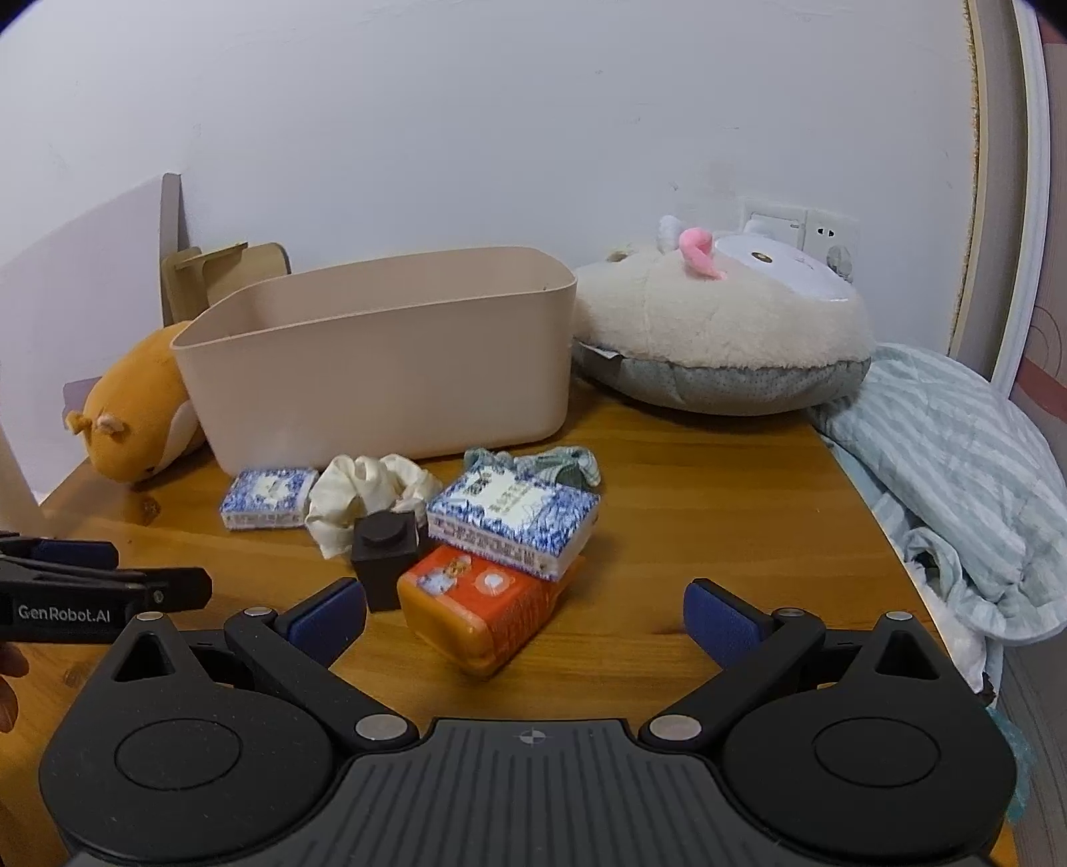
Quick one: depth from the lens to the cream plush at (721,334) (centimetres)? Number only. 31.0
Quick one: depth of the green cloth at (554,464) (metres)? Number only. 0.276
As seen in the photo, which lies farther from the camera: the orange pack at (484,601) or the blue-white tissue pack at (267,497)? blue-white tissue pack
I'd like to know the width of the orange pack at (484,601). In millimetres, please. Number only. 67
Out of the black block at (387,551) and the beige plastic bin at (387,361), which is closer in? black block
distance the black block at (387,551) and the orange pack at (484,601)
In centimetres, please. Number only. 5.6
